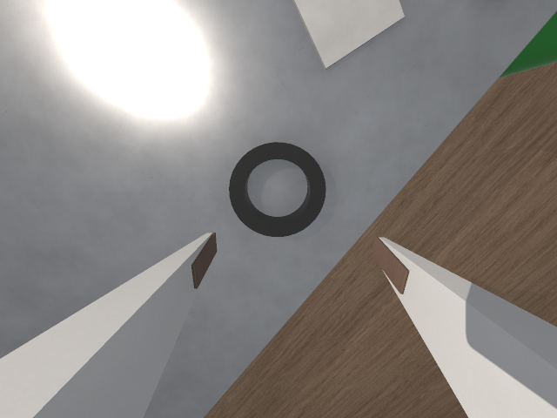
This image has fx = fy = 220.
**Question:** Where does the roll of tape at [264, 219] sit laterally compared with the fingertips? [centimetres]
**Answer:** left: 2.8

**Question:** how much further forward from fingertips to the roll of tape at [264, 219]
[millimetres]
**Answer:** 132

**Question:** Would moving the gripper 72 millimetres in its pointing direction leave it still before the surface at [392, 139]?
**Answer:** yes

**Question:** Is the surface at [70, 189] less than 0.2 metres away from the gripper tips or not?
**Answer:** no

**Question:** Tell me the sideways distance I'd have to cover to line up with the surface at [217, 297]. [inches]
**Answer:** left: 4.0

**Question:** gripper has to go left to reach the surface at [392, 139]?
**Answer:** no

